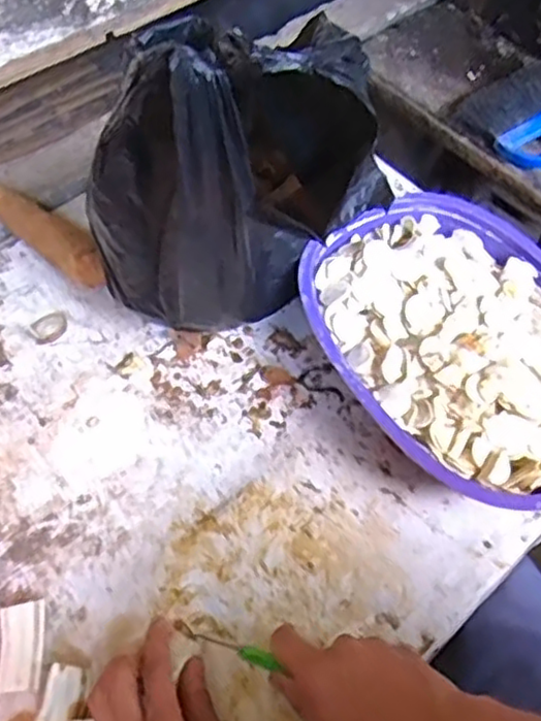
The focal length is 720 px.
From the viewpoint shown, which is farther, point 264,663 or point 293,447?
point 293,447

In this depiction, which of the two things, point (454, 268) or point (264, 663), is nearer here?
point (264, 663)

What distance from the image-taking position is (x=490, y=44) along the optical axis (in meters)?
0.85

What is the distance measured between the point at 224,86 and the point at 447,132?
0.45 m

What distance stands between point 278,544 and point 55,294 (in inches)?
12.67

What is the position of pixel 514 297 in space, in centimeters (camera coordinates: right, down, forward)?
(20.8, -5.4, 59.9)

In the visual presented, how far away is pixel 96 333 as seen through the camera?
2.169 ft

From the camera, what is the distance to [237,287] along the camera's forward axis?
548mm

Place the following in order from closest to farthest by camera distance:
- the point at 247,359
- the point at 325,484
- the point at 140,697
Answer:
the point at 140,697 < the point at 325,484 < the point at 247,359

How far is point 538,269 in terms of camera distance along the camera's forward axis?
61.3 cm

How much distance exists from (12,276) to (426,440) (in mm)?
427

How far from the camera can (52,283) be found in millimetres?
693

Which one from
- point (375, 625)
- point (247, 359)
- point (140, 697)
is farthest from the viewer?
point (247, 359)

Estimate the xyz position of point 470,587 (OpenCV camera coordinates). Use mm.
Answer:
(149, 169, 533)

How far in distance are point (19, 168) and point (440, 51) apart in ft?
1.68

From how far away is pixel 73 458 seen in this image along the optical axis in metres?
0.60

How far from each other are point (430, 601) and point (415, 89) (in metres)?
0.57

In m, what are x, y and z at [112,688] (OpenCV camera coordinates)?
(-0.100, 0.208, 0.466)

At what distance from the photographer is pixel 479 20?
86.7 centimetres

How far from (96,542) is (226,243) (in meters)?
0.25

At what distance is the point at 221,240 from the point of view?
19.56 inches

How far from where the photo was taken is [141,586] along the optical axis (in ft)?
1.76

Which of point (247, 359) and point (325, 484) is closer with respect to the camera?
point (325, 484)
